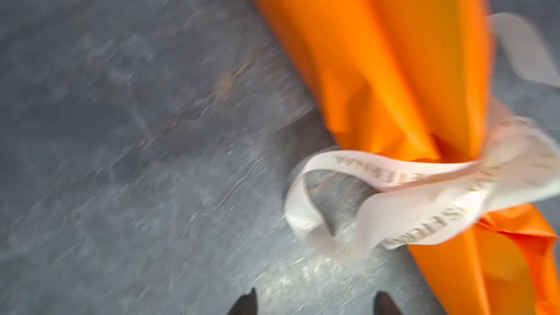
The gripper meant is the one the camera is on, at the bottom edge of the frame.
Relative to the end effector, the white ribbon falls on the right.
Ignoring sideways offset, the white ribbon is ahead of the fingertips along the tool axis by 6.8 centimeters.
